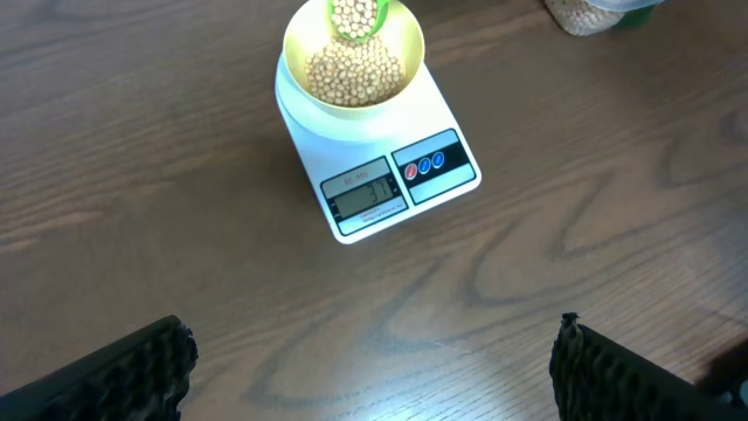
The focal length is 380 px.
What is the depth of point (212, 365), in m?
0.33
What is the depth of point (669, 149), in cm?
39.0
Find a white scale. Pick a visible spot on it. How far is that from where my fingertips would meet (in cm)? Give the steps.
Where the fingertips would meet: pixel (373, 345), depth ≈ 9.5 cm
White scale: pixel (390, 165), depth ≈ 35.7 cm
Forward = object depth − fingertip depth = 35.7 − 9.5 = 26.2 cm
Right of the fingertips ≈ 1.4 cm
Down from the fingertips ≈ -7.6 cm
Straight-line distance = √(forward² + right² + down²) = √(26.2² + 1.4² + (-7.6)²) = 27.3 cm
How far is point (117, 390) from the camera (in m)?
0.07
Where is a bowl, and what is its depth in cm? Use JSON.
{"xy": [310, 30], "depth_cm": 33.9}
